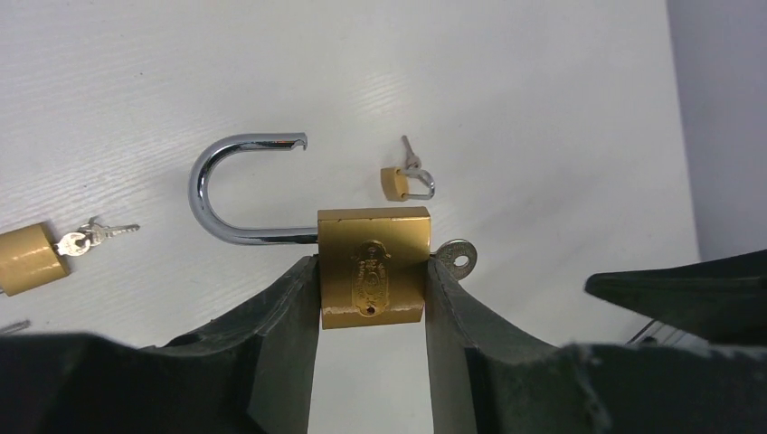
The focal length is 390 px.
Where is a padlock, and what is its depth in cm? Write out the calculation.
Position in the image: (33, 266)
Opposite edges: (17, 229), (37, 286)
Size in the image = √((37 - 17)² + (286 - 229)²) = 60 px
Actual size ≈ 3.6 cm
Distance = focal length × actual size / size in the image = 390 × 3.6 / 60 = 23.4 cm
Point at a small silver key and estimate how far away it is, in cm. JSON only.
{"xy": [72, 246], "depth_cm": 25.2}
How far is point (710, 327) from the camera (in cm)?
21.6
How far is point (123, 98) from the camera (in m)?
0.259
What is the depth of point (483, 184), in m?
0.409
